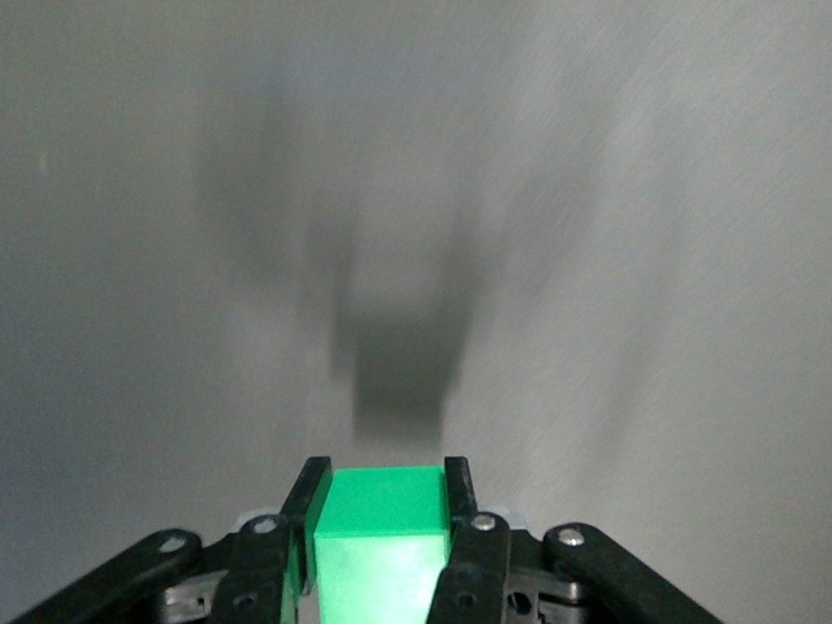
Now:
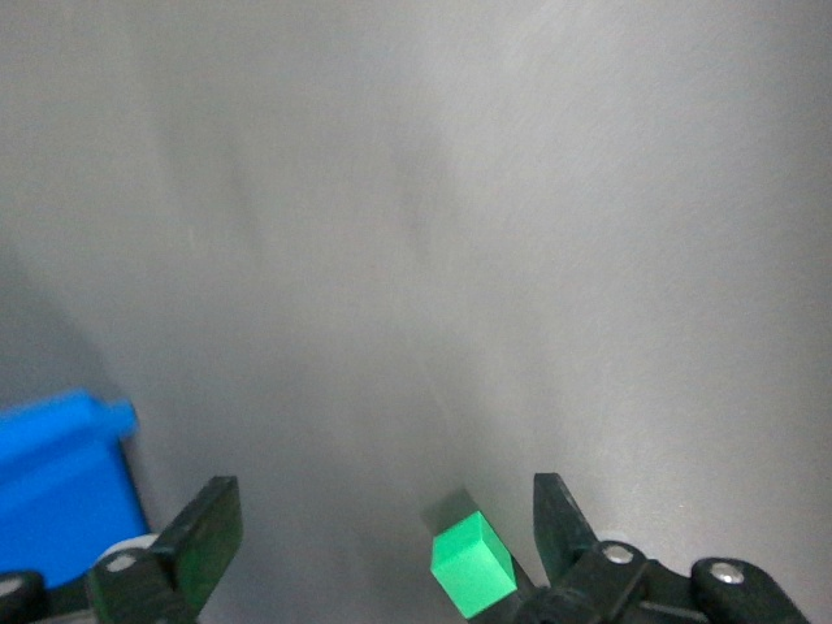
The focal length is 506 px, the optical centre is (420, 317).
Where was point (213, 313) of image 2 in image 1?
[41, 296]
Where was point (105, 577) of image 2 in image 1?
on the gripper
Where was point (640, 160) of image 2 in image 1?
[739, 360]
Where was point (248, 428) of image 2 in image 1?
[46, 466]
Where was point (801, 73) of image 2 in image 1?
out of view
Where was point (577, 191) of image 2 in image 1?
[632, 363]
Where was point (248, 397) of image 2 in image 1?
[59, 427]
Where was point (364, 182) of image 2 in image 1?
[332, 209]
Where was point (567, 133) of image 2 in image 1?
[659, 275]
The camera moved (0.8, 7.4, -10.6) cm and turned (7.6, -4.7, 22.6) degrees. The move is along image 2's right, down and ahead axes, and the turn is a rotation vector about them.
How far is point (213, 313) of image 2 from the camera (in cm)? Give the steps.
In image 1: (41, 296)
Lens distortion: small
Without the rotation = (41, 296) rotated by (-7.6, 4.7, -22.6) degrees = (127, 496)
Shift in y = 496 - 313 = 183 px
Pixels from centre = 496 - 317 = 179 px
Depth = (focal length * move down - pixels from centre * move ahead) / shift = (506 * 7.4 - 179 * (-10.6)) / 183 = (3744.4 - (-1897.4)) / 183 = 5641.8 / 183 = 30.8 cm
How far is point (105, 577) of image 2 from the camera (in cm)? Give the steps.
In image 1: it moves with the camera, so can't triangulate
Depth by eye ~ 10.0 cm
